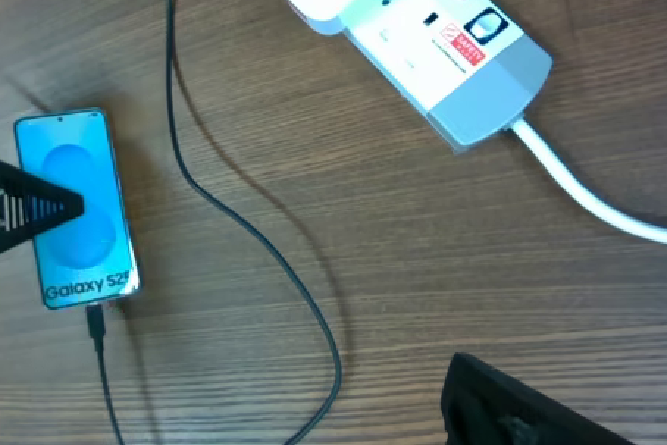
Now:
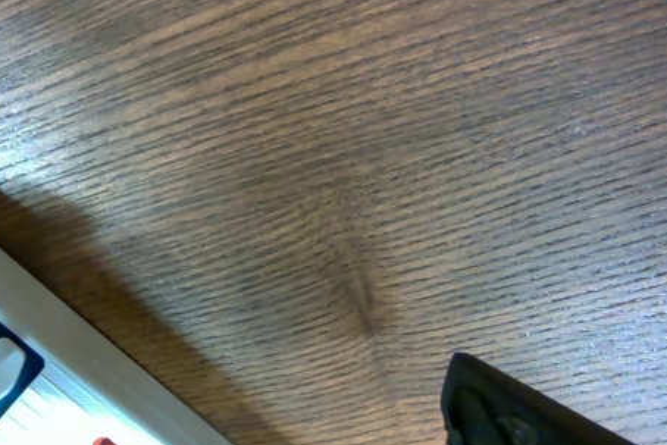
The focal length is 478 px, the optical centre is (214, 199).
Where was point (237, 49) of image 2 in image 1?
out of view
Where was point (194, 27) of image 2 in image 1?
out of view
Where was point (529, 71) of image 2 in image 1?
out of view
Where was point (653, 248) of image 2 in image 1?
out of view
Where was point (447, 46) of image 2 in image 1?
out of view
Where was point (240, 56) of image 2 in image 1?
out of view
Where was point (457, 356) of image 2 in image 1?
on the gripper
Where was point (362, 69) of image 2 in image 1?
out of view
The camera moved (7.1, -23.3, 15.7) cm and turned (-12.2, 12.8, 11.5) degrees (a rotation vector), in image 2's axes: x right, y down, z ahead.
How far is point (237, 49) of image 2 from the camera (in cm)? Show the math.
Same point in image 1: out of view, so can't triangulate
Depth by eye ≈ 10.0 cm
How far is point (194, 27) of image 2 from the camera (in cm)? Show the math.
Same point in image 1: out of view, so can't triangulate
Depth by eye ≈ 10.0 cm
